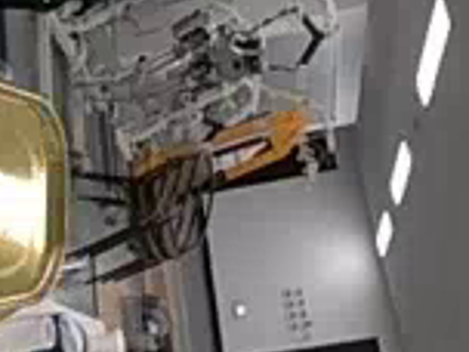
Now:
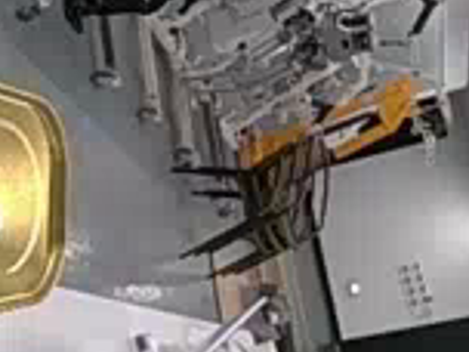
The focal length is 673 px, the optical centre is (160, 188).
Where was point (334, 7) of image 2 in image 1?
[229, 29]
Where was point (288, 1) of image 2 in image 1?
[190, 20]
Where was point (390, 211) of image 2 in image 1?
[277, 236]
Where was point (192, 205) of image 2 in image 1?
[78, 208]
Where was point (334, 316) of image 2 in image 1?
[219, 336]
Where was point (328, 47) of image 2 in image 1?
[221, 67]
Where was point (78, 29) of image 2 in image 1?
out of view
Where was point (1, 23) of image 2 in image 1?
out of view
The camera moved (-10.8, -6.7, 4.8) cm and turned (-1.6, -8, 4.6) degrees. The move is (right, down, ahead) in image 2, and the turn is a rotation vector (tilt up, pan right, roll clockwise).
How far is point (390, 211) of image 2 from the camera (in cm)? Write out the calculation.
Same point in image 1: (277, 236)
Lens distortion: small
Corrected for the turn = (277, 236) rotated by (1.6, 8, -4.6) degrees = (379, 205)
Disparity in x = 379 - 390 = -11 px
Pixels from centre = 379 - 160 = 219 px
Depth = (focal length × move right - pixels from centre × move ahead) / disparity = (673 × (-10.8) - 219 × 4.8) / (-11) = (-7268.4 - 1051.2) / (-11) = -8319.6 / (-11) = 756.3 cm
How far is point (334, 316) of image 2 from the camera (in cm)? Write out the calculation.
Same point in image 1: (219, 336)
Lens distortion: small
Corrected for the turn = (219, 336) rotated by (1.6, 8, -4.6) degrees = (326, 311)
Disparity in x = 326 - 334 = -8 px, too small to triangulate
Depth ≈ 786.0 cm
